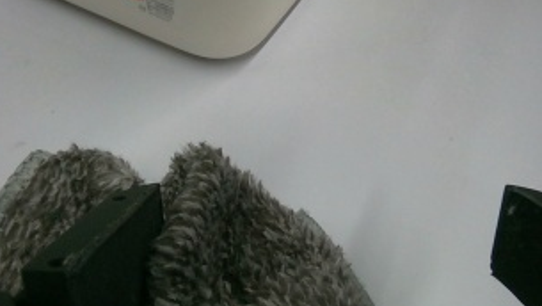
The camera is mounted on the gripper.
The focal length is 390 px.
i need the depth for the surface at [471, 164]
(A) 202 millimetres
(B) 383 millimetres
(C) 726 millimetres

A

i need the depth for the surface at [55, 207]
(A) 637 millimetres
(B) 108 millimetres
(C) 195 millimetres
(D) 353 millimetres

B

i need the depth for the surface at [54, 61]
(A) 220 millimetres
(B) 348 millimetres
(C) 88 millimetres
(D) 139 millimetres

A

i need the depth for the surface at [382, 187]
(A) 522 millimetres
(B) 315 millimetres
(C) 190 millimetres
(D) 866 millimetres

C

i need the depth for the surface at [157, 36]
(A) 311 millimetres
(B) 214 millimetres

B

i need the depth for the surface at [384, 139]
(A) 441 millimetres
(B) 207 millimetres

B

